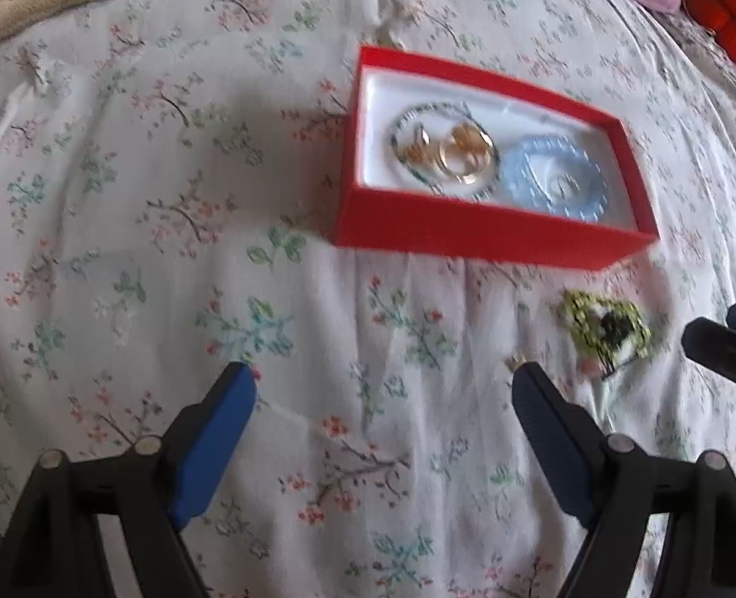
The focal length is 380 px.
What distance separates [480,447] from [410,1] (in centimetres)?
32.3

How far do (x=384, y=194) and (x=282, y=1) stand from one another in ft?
0.734

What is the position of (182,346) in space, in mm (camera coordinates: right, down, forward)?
(-87, 23, 161)

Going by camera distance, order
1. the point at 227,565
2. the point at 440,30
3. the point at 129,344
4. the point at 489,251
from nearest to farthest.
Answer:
the point at 227,565, the point at 129,344, the point at 489,251, the point at 440,30

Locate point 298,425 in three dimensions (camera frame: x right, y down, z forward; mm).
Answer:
(-32, 57, 162)

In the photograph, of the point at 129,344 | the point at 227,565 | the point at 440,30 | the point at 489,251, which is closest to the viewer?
the point at 227,565

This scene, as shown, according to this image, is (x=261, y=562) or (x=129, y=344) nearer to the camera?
(x=261, y=562)

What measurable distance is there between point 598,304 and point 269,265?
0.641 ft

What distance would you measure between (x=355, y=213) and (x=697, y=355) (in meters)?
0.162

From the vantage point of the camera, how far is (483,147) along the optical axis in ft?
0.544

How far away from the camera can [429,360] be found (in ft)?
0.594

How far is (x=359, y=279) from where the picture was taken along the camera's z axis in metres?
0.186

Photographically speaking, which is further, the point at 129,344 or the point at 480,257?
the point at 480,257

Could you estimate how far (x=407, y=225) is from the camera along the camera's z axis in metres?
0.166

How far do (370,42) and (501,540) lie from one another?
33.6 cm

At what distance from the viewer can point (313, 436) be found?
0.531 ft

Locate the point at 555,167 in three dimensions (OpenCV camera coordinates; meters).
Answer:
(0.111, -0.076, 0.193)

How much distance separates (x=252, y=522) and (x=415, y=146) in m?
0.194

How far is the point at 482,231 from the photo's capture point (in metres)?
0.169

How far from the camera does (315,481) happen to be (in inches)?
6.14

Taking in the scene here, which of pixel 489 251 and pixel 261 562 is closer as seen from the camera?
pixel 261 562

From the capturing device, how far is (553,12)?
10.39 inches

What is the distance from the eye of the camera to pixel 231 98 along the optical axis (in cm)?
20.0
